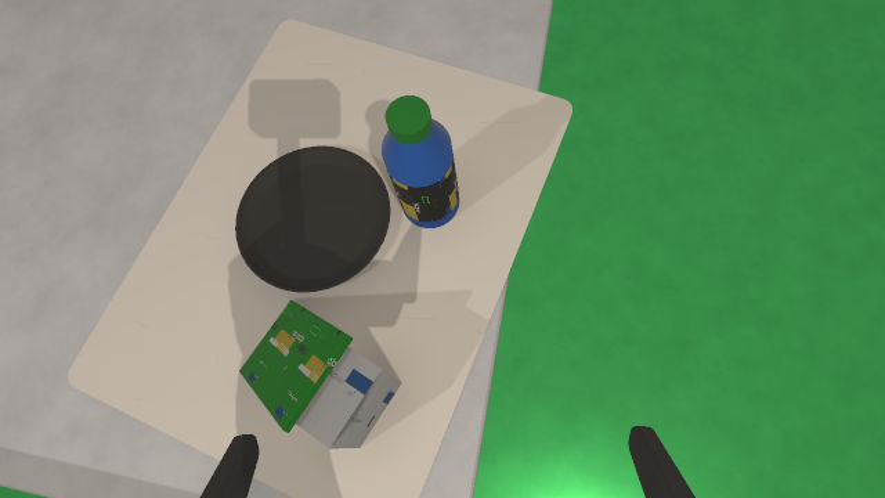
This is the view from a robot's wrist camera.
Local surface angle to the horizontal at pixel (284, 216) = 0°
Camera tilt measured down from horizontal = 70°
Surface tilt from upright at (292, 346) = 45°
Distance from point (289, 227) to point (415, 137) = 184 mm
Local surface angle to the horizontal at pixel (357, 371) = 0°
